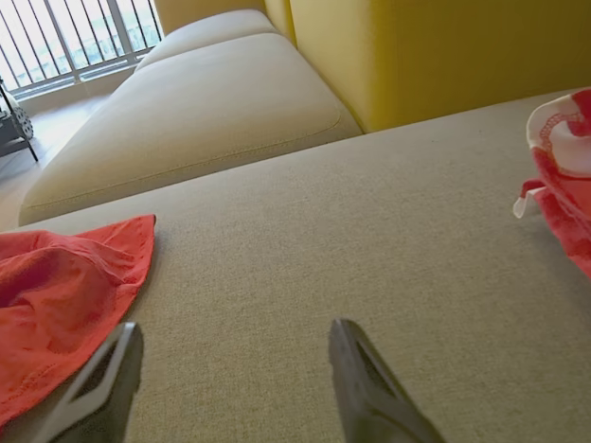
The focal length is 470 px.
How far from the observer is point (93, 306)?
11.21 inches

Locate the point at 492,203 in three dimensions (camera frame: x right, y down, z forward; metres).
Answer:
(0.126, -0.011, 0.326)

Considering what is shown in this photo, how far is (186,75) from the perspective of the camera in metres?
1.160

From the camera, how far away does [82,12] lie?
3.305 metres

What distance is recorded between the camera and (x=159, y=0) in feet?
8.354

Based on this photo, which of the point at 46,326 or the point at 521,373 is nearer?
the point at 521,373

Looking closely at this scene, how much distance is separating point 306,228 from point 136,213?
18.1 centimetres

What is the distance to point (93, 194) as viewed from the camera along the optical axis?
0.699 m

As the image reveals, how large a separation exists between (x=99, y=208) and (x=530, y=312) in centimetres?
41.0

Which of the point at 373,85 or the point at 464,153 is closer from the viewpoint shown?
the point at 464,153

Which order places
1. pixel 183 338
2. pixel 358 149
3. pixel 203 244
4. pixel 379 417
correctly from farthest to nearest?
pixel 358 149
pixel 203 244
pixel 183 338
pixel 379 417

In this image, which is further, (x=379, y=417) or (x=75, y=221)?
(x=75, y=221)

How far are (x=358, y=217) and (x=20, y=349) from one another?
23.4 cm

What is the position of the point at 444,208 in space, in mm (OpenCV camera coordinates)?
(97, -8, 330)

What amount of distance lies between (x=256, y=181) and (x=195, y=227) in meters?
0.087

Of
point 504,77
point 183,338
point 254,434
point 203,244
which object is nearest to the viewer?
point 254,434

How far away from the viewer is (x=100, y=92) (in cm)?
348.0

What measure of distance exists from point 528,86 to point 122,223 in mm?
526

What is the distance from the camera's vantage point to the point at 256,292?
28.8cm

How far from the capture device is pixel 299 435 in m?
0.204

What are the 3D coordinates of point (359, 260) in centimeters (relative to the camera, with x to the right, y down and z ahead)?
(3.9, 2.5, 29.8)

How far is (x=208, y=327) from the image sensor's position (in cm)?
26.7

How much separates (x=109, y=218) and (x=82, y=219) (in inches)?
1.64
